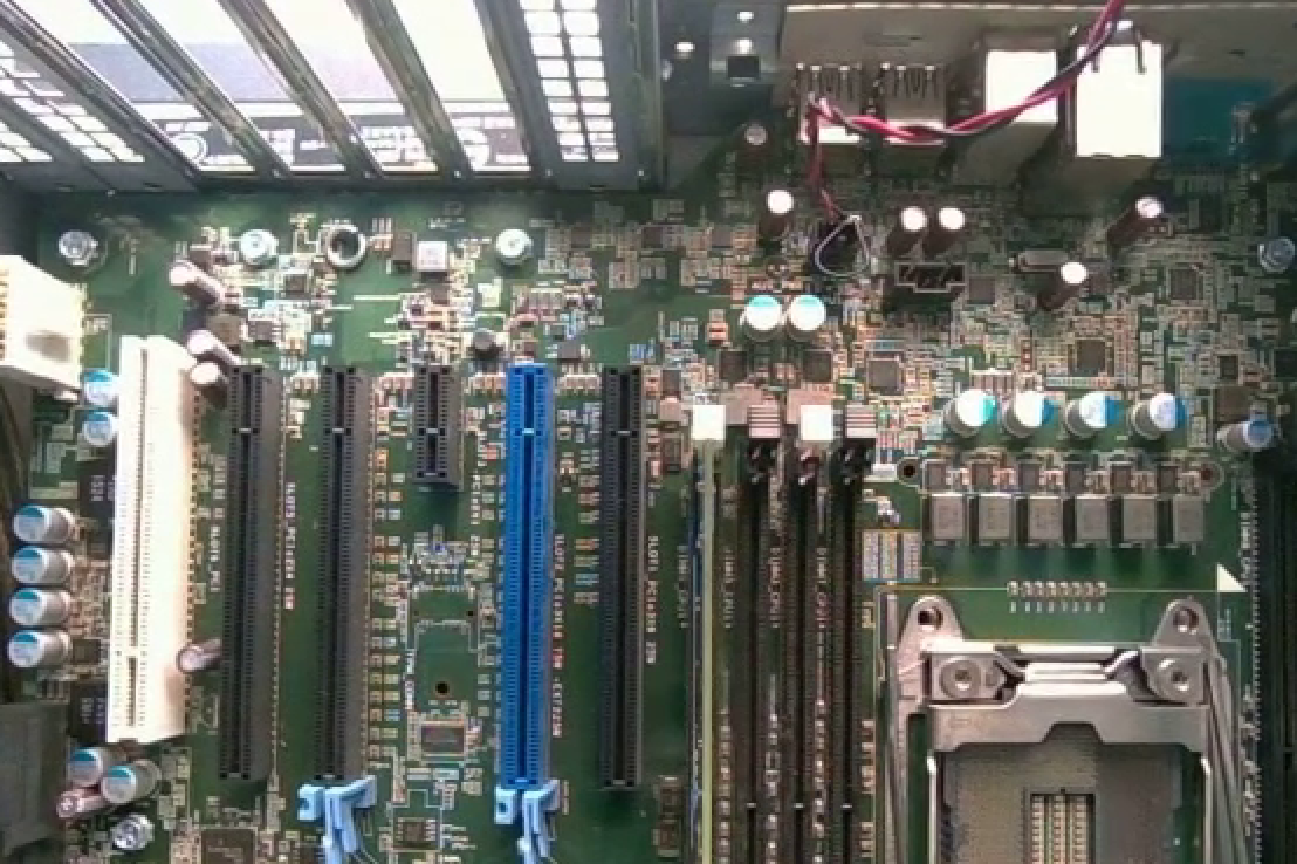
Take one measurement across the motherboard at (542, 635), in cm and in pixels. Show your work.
True span ≈ 27.4 cm
Edges: (19, 638), (1255, 633)
Span in the image = √((1255 − 19)² + (638 − 633)²) = 1236 px
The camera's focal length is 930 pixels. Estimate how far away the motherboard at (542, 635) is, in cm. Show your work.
Distance = focal length × true span / span in the image = 930 × 27.4 / 1236 = 20.6 cm
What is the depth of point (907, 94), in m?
0.194
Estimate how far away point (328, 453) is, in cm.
20.2
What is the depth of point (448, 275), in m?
0.211
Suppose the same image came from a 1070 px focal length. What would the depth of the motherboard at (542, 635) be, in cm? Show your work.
Distance = focal length × true span / span in the image = 1070 × 27.4 / 1236 = 23.7 cm
